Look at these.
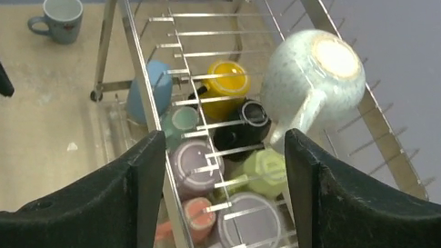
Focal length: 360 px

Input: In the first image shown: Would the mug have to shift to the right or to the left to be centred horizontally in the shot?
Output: left
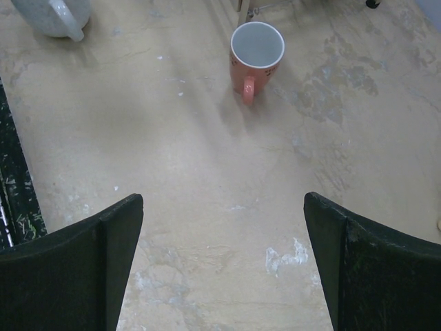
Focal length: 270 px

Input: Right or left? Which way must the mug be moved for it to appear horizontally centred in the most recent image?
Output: right
